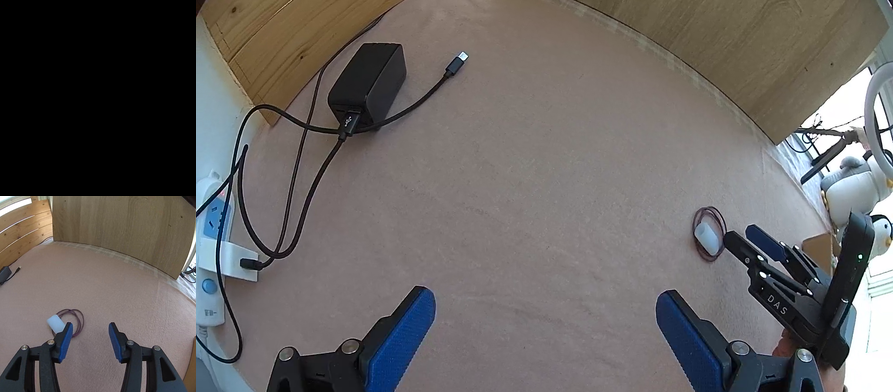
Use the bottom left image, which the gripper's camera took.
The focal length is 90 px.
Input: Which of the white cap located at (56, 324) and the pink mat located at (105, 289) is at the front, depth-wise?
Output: the white cap
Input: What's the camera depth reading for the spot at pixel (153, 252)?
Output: 237 millimetres
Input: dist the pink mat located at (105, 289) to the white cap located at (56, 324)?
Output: 118 millimetres
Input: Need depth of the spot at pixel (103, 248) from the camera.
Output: 321 millimetres
